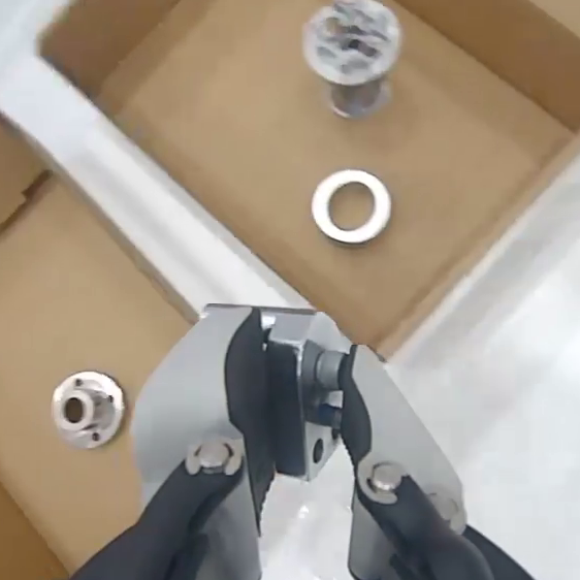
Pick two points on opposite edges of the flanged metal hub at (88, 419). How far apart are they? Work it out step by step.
True size ~ 5.7 cm
Edges: (88, 371), (88, 448)
Size in pixels = 448 - 371 = 77 px
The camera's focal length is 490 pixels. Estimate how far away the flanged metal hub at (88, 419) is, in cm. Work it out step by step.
Depth = focal length * true size / size in pixels = 490 * 5.7 / 77 = 36.3 cm
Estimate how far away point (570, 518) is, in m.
0.307
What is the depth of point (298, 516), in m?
0.334
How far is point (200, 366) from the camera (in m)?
0.114
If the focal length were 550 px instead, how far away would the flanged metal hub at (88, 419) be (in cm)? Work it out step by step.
Depth = focal length * true size / size in pixels = 550 * 5.7 / 77 = 40.7 cm
